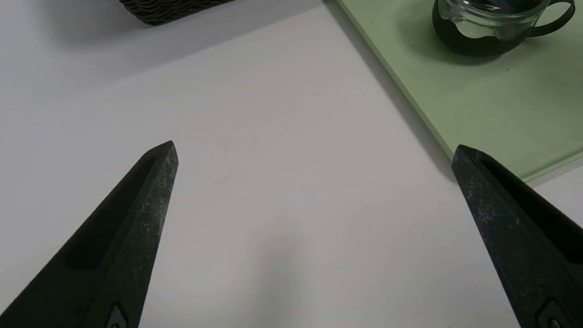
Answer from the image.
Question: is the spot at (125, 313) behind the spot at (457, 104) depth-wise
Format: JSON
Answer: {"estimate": false}

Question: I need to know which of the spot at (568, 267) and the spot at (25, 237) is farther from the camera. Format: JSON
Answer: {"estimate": "spot at (25, 237)"}

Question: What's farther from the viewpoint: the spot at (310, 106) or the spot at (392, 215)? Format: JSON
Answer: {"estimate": "spot at (310, 106)"}

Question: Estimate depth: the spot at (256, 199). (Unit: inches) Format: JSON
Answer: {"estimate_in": 10.1}

